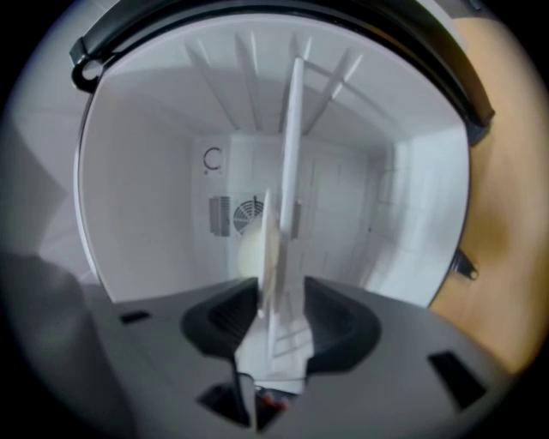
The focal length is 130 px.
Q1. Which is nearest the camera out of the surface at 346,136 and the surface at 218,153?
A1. The surface at 346,136.

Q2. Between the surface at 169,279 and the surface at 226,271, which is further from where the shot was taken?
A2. The surface at 226,271.

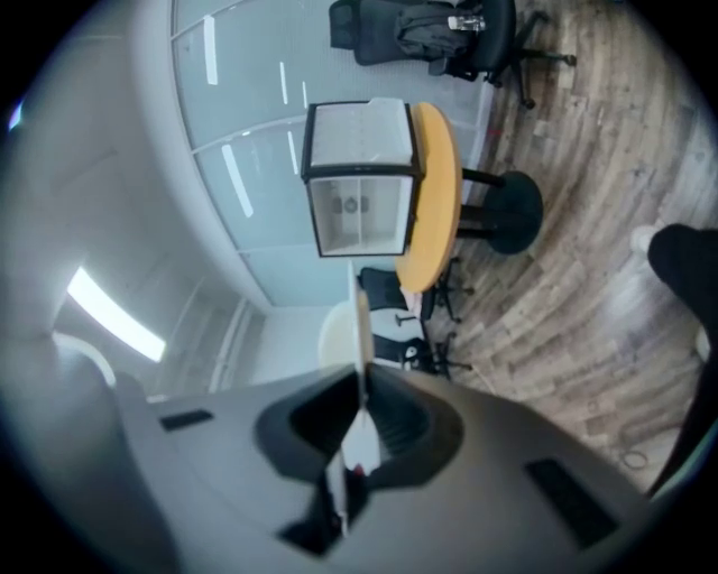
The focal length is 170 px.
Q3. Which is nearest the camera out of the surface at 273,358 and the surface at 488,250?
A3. The surface at 488,250.

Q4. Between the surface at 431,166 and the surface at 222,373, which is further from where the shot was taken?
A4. The surface at 222,373.

